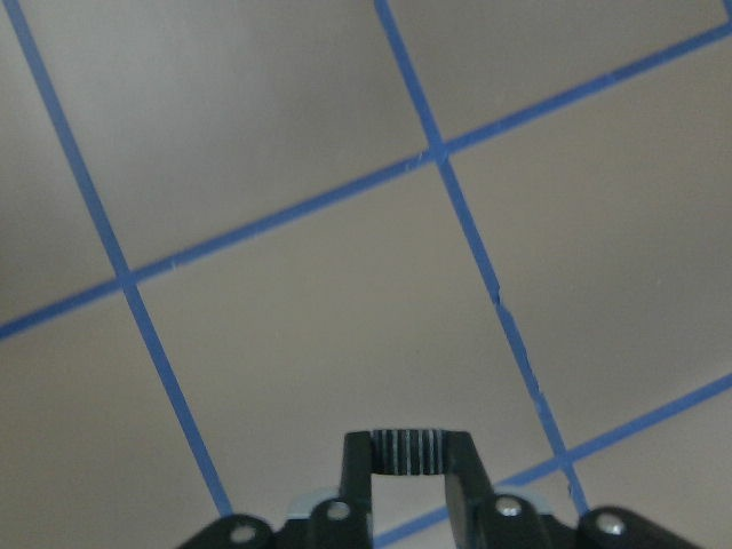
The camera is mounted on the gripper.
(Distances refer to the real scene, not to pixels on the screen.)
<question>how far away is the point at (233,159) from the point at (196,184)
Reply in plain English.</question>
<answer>32 mm or so.</answer>
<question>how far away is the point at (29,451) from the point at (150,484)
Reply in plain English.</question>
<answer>89 mm or so.</answer>
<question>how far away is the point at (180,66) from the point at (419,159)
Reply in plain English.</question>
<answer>182 mm or so.</answer>
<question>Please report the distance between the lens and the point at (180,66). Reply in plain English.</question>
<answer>It's 375 mm away.</answer>
